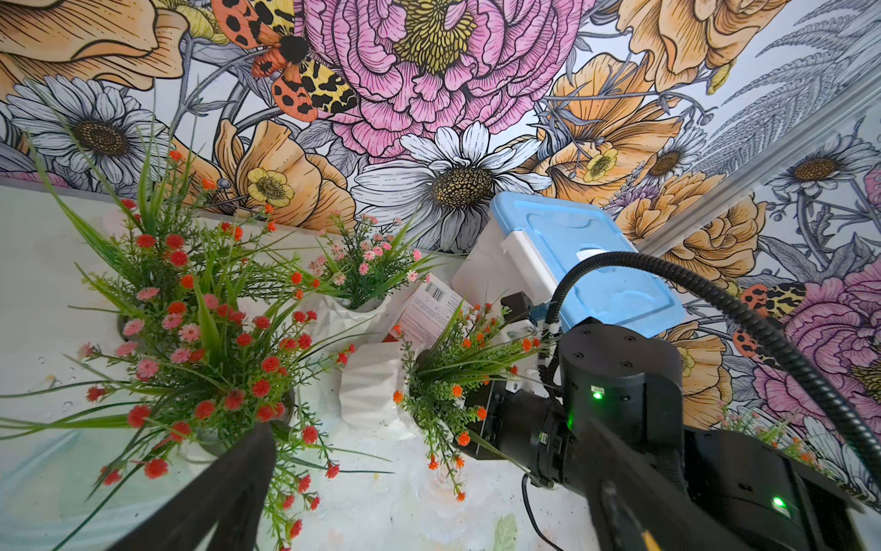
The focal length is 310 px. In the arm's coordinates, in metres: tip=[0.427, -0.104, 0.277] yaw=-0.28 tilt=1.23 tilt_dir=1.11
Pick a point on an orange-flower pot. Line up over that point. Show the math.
Orange-flower pot: at (371, 385)
Spot straight below the gripper: (289, 516)
Gap right in the picture ≈ 0.039 m
Gap up in the picture ≈ 0.093 m
Picture right, in the arm's axes = (cos(yaw), sin(yaw)) = (cos(-0.28), sin(-0.28)) = (0.961, -0.276)
Picture up, in the arm's axes = (-sin(yaw), cos(yaw)) = (0.276, 0.961)
Move = gap right * picture right + gap up * picture up = 0.039 * (0.961, -0.276) + 0.093 * (0.276, 0.961) = (0.063, 0.079) m
Target = tip + move = (0.427, -0.104) + (0.063, 0.079) = (0.490, -0.025) m
Length of the move = sqrt(0.063^2 + 0.079^2) = 0.101 m
Lined up before the move (within 0.02 m)? 0.101 >= 0.02, so no
